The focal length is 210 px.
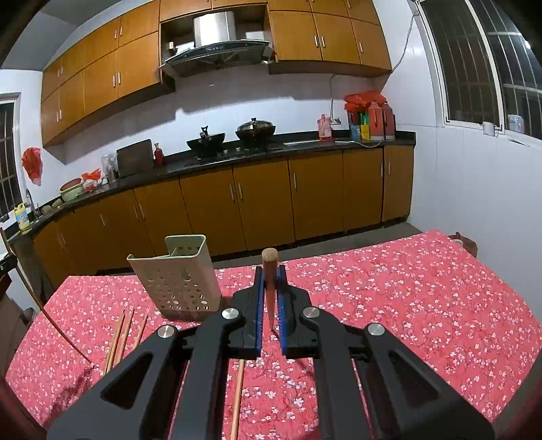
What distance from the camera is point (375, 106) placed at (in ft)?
4.777

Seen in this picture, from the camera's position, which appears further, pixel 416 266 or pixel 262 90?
pixel 262 90

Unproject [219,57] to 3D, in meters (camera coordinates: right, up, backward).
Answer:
(-0.400, 1.260, -1.219)

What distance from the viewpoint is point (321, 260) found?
45.7 cm

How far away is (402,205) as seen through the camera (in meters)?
1.641

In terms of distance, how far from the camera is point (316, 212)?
5.085 ft

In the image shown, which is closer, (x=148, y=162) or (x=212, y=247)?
(x=212, y=247)

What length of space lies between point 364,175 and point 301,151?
544mm

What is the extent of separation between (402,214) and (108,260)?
2.734 m

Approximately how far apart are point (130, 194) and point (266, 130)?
1114mm

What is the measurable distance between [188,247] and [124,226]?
1454 millimetres

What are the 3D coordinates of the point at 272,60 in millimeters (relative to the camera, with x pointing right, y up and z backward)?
(12, 1320, -1368)

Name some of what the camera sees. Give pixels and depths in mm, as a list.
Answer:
- perforated holder (180,281): 287 mm
- red cloth (406,304): 291 mm

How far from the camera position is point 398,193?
5.183 ft

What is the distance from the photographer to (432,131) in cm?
116.8

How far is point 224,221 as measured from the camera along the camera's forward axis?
1469mm

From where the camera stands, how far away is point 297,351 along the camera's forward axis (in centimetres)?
6.3

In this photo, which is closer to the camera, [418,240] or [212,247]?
[418,240]
